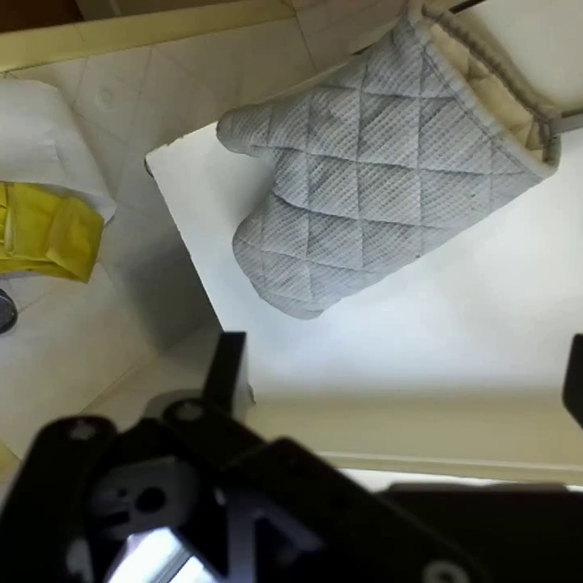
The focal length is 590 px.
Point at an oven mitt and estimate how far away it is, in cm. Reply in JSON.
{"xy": [375, 174], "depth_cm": 43.6}
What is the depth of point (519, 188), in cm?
39.6
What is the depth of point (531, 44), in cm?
39.8
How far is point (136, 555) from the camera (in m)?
0.695
